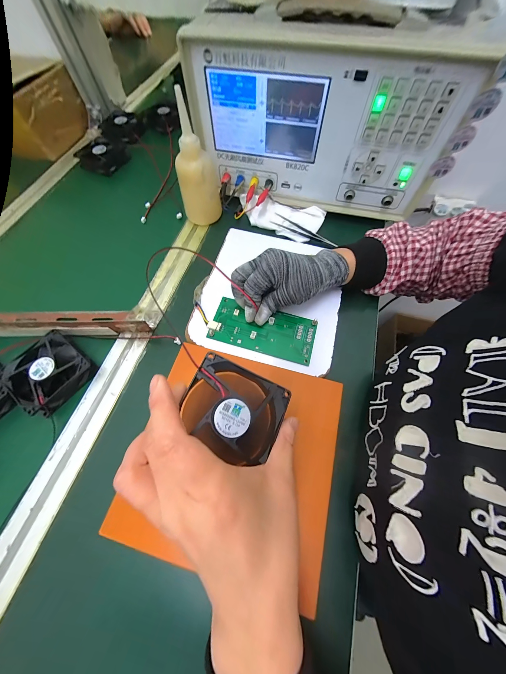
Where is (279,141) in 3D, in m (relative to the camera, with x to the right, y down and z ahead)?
(0.039, -0.284, 0.335)

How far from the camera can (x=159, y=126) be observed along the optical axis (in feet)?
1.79

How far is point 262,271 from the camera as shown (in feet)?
0.86

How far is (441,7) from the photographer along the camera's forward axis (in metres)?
0.26

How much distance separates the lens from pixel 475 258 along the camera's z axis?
263mm

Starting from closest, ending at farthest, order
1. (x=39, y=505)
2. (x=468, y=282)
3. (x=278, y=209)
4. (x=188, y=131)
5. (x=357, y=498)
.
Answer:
1. (x=357, y=498)
2. (x=39, y=505)
3. (x=468, y=282)
4. (x=188, y=131)
5. (x=278, y=209)

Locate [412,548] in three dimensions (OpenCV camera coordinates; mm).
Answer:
(107, 142, 155)

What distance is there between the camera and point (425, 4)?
254 mm

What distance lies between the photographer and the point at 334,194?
421 mm

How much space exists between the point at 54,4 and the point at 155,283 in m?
0.53

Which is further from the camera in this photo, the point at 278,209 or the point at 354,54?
the point at 278,209

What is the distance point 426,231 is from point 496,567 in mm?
339

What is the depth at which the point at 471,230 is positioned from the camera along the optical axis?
0.27 meters

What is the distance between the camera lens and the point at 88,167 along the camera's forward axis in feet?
1.58

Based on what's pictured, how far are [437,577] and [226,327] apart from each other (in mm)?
271

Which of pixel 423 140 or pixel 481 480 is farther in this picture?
pixel 423 140

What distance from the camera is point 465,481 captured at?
0.510ft

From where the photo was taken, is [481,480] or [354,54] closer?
[481,480]

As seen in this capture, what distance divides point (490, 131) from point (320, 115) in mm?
282

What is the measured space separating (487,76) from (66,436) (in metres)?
0.60

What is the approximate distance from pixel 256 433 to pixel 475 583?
0.15 meters

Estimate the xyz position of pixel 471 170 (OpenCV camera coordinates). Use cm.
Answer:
(40.0, -30.4, 42.1)

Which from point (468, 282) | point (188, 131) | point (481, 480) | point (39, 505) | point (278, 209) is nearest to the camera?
point (481, 480)
